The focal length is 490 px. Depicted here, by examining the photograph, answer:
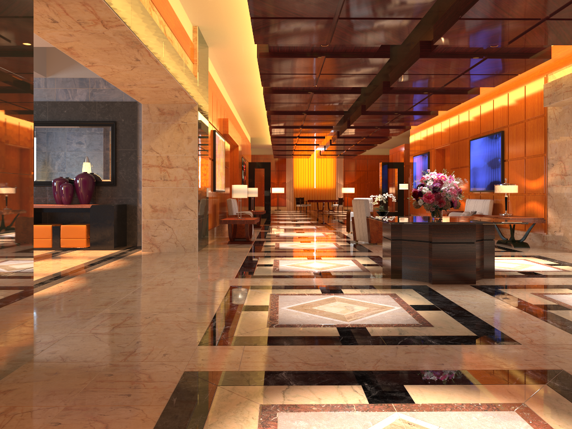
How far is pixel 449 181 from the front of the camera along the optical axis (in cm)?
645

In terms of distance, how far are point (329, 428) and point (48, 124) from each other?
970cm

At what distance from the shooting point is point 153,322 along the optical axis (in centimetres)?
412

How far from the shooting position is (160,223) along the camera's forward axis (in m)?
9.15

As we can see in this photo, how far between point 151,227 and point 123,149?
2032 mm

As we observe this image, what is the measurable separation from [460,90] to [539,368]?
892 centimetres

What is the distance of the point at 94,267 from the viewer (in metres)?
7.23

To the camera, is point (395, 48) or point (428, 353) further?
point (395, 48)

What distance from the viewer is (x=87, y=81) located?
1020 centimetres

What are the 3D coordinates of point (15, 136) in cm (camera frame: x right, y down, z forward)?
(-164, -35, 299)

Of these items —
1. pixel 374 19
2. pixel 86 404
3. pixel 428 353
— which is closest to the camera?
pixel 86 404

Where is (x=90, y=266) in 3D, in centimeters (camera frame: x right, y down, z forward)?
(-291, 106, 734)

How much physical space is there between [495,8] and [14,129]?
5.37m

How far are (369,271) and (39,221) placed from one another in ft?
22.9

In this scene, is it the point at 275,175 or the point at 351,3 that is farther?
the point at 275,175

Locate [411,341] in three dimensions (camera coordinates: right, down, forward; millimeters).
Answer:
(915, 1063, 3595)

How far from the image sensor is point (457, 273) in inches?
230

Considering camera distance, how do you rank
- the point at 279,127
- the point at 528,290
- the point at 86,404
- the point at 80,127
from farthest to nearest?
the point at 279,127 > the point at 80,127 > the point at 528,290 > the point at 86,404

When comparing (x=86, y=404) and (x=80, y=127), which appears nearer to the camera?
(x=86, y=404)

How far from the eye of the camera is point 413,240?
20.2ft

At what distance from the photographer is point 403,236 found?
6.23m

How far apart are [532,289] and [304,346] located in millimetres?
3376

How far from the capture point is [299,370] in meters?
2.99
